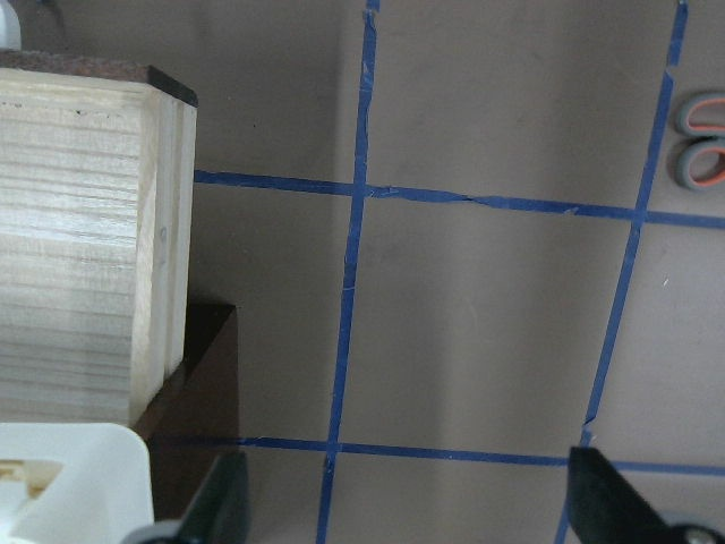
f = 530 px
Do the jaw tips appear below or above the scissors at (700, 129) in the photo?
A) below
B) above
A
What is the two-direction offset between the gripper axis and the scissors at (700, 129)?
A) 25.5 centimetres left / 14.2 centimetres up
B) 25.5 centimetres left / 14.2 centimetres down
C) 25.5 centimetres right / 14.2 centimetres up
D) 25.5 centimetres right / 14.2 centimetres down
C
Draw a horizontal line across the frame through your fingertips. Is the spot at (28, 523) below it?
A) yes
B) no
A
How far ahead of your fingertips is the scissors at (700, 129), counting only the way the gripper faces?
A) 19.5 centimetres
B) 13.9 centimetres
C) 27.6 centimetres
C
